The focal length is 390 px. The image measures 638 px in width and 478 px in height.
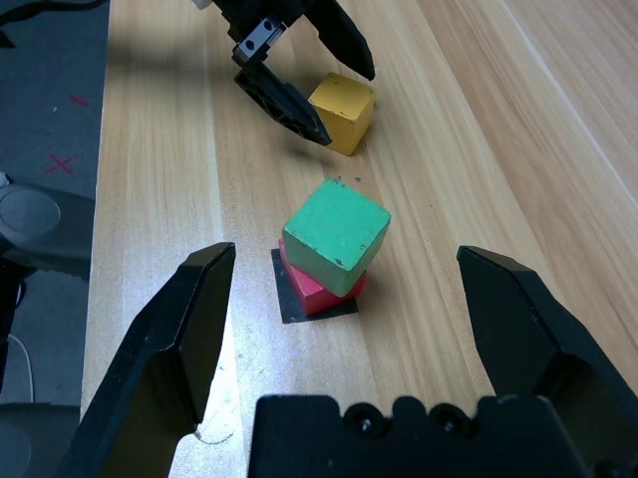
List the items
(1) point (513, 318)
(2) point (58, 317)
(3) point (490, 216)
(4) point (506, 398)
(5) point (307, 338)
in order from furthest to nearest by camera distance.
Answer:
(2) point (58, 317) > (3) point (490, 216) > (5) point (307, 338) > (1) point (513, 318) > (4) point (506, 398)

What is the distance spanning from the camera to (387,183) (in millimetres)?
301

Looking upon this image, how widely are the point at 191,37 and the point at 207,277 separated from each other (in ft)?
1.176

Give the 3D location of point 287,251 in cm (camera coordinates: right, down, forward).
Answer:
(-1.4, 0.7, 21.3)

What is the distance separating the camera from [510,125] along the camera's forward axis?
1.079 feet

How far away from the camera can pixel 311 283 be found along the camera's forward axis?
22.2 centimetres

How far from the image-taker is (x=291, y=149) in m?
0.316

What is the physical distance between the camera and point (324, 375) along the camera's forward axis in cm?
23.4

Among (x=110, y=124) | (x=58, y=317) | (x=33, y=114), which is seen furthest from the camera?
(x=33, y=114)

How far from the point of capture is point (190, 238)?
0.909ft

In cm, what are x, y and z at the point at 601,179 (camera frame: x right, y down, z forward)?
(22.4, -4.5, 30.3)

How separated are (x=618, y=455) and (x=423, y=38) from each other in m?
0.393

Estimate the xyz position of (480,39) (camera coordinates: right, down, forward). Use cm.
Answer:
(16.3, -19.4, 38.1)

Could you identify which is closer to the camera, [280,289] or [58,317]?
[280,289]

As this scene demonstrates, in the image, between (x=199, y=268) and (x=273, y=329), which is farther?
(x=273, y=329)

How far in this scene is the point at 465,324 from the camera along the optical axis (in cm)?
24.9

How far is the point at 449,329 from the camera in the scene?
0.248 metres

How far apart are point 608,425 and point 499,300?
3.8 centimetres

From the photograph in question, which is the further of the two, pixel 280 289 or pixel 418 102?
pixel 418 102

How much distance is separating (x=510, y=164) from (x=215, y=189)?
23.0 centimetres

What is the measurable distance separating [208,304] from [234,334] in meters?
0.155

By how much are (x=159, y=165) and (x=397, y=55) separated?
238 millimetres

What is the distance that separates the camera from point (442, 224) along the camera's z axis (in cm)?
28.4
